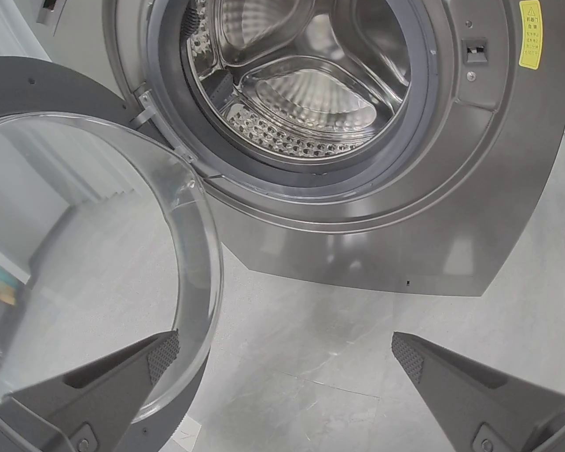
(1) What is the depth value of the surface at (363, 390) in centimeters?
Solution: ~37.9 cm
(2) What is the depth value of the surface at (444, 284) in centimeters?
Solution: ~36.5 cm
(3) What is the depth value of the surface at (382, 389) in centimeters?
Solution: ~36.6 cm
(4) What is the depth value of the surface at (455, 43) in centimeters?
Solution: ~11.6 cm
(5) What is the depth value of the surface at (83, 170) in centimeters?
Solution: ~142.4 cm
